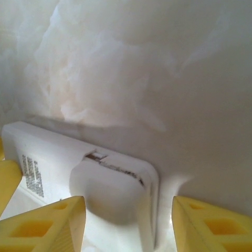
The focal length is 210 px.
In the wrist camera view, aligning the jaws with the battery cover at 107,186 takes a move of 10 mm left and 10 mm up.
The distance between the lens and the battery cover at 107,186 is 91 mm.
